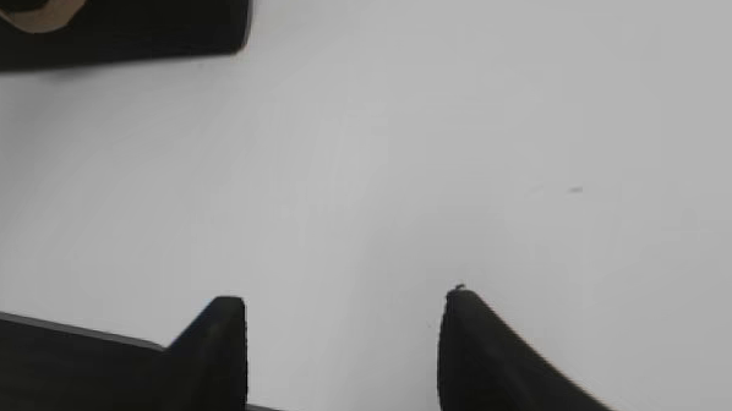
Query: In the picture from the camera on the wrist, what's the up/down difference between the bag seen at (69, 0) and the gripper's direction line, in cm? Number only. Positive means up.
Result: 4
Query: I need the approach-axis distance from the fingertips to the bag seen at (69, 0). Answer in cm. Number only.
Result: 34
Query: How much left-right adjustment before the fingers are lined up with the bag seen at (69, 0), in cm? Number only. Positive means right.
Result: -18
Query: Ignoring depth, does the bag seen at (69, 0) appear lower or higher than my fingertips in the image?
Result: higher
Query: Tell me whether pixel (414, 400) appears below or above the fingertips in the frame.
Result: below
